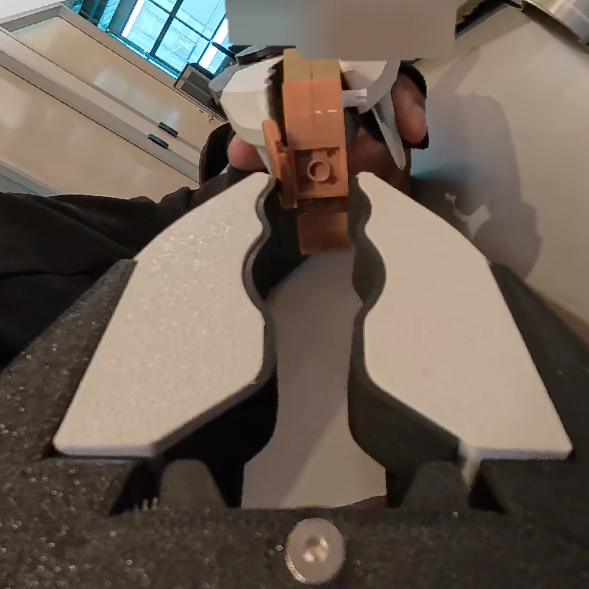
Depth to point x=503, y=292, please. Approximately 88 millimetres.
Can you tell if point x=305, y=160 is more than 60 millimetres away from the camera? yes
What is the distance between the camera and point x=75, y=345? 80 millimetres, roughly.
